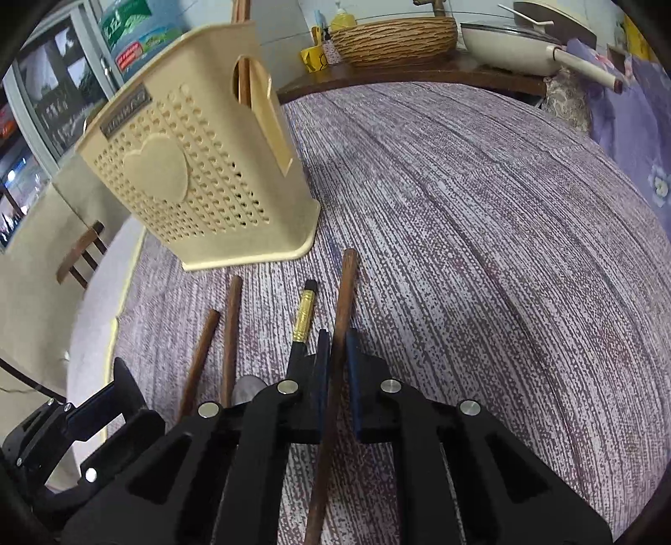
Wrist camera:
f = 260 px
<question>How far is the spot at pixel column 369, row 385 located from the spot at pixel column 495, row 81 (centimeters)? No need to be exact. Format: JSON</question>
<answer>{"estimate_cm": 67}</answer>
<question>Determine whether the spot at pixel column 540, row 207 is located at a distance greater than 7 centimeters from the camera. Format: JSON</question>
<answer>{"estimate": true}</answer>
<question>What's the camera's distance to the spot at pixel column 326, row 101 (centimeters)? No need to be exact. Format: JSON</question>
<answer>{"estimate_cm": 40}</answer>
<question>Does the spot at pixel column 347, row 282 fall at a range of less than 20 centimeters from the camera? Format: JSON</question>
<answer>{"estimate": true}</answer>
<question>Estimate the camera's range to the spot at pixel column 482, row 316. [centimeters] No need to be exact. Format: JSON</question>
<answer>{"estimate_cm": 12}</answer>
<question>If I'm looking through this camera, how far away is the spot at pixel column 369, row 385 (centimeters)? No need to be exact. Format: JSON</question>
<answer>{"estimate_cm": 8}</answer>
